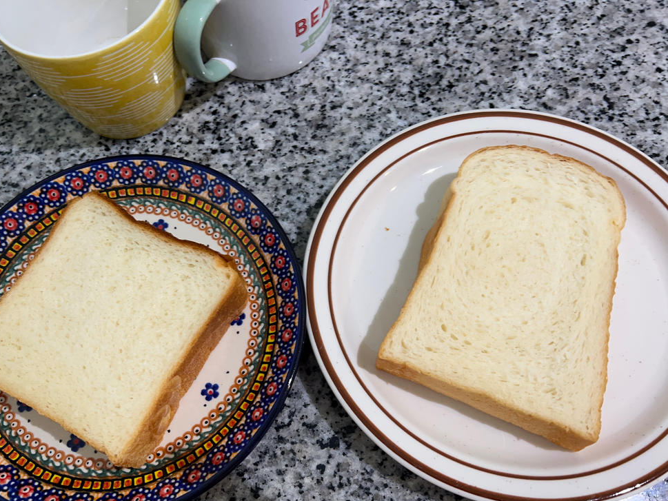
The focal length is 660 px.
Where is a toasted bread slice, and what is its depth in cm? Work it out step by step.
Location: (517, 293)
Edge pixels: (503, 418), (532, 148)
Span in pixels = sqrt((532 - 503)^2 + (418 - 148)^2) = 272 px
Actual span: about 13.0 cm
Distance = focal length * actual span / span in pixels = 660 * 13.0 / 272 = 31.5 cm
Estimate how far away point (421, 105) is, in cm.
38.5
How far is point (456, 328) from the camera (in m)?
0.31
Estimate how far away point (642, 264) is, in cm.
33.2
